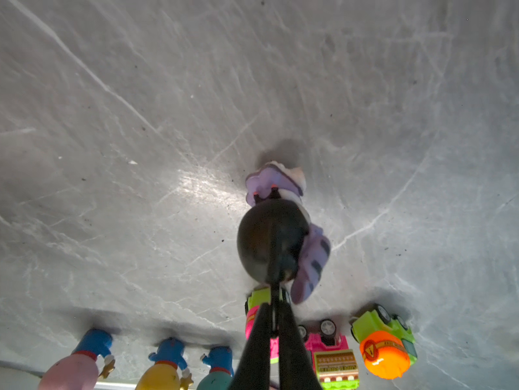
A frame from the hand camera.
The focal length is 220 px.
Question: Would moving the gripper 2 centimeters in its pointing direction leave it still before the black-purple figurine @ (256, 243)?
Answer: No.

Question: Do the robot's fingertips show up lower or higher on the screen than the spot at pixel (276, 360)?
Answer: Higher.

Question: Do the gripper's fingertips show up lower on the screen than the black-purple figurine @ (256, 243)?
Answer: Yes.

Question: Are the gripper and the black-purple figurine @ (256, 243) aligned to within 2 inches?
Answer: Yes.

